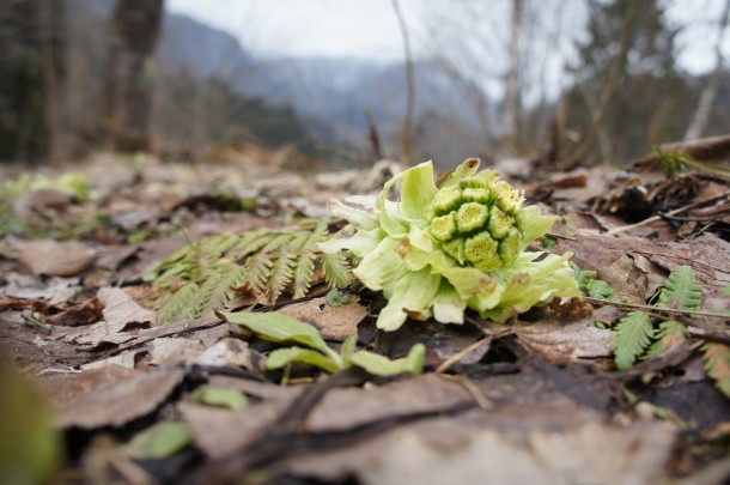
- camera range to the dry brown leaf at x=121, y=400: 16.3 cm.
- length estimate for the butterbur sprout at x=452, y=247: 9.0 cm.
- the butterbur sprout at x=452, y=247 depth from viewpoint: 21.9 cm.
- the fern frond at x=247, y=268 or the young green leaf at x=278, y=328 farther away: The fern frond.
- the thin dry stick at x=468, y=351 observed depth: 19.8 cm.
